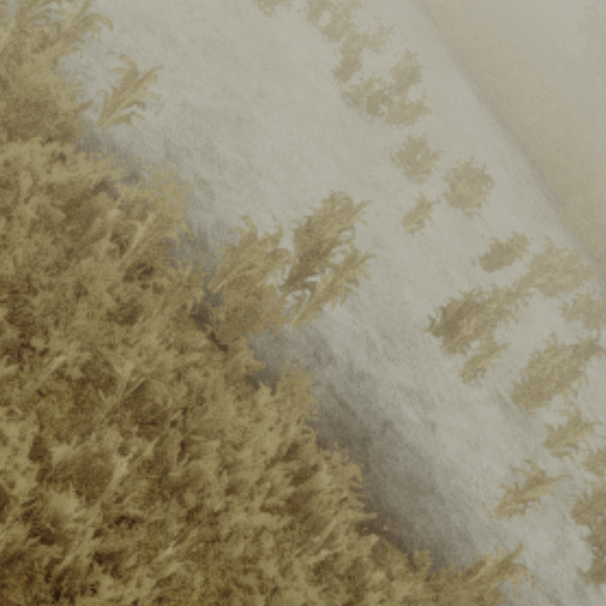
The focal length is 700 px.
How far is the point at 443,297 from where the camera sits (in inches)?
356

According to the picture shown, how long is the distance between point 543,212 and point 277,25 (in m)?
6.63

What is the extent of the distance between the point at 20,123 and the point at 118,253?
1.29 metres

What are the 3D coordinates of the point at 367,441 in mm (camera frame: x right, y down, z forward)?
(571, 1096, 6219)

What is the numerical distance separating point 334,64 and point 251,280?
20.9ft

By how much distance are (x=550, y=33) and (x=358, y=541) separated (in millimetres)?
32622

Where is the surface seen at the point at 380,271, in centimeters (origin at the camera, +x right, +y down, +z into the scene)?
(94, -43, 836)

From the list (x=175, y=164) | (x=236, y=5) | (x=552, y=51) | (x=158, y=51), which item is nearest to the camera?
(x=175, y=164)

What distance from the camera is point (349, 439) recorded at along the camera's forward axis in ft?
19.9

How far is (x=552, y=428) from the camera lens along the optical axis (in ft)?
26.3

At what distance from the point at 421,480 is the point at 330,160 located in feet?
14.9

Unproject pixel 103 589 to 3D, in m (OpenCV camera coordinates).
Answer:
(-0.87, 1.22, 3.58)

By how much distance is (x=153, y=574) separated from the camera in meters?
4.13

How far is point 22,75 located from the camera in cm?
491

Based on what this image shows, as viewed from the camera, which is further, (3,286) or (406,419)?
(406,419)

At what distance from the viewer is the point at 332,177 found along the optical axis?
29.6 ft

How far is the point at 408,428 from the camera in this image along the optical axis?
267 inches

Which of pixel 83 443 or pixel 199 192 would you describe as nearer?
pixel 83 443

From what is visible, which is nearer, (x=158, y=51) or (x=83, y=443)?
(x=83, y=443)

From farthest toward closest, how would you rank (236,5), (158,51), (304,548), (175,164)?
(236,5) → (158,51) → (175,164) → (304,548)

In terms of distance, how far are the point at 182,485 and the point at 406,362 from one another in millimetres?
3386

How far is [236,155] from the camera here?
771 cm

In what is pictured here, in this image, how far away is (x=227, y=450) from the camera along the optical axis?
474 cm
